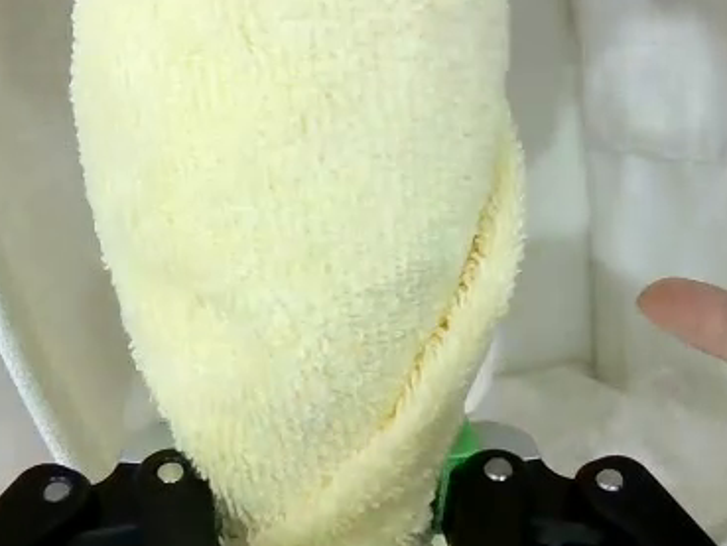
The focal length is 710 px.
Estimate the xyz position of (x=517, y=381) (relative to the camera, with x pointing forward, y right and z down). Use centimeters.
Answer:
(32.3, 7.1, 5.0)

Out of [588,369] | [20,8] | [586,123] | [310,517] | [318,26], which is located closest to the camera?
[318,26]

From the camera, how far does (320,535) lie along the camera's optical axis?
0.11m

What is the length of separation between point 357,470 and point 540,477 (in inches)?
1.18

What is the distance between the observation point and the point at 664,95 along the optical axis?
0.772 feet

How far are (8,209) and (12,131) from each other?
2.3 cm

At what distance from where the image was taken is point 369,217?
0.310 feet

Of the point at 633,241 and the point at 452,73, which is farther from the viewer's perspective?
the point at 633,241

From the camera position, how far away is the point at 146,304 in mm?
104

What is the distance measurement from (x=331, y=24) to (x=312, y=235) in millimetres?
28

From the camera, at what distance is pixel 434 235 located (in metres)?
0.10

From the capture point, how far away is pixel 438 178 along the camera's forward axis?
0.10 metres

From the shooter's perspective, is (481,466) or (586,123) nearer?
(481,466)

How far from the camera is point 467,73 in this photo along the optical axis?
9.5 centimetres

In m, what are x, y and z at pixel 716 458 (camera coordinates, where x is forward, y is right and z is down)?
(0.244, 0.134, 0.072)

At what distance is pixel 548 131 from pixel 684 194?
0.201 feet

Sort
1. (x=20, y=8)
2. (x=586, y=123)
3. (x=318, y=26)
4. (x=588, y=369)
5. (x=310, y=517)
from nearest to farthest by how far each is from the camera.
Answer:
(x=318, y=26), (x=310, y=517), (x=20, y=8), (x=586, y=123), (x=588, y=369)

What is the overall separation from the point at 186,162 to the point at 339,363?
3.5 centimetres

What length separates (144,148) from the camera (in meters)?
0.09

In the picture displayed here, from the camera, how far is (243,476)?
0.11 meters

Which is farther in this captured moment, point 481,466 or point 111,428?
point 111,428

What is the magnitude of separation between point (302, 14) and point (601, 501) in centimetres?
8.1

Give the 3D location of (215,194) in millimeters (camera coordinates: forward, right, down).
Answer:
(94, -20, -10)
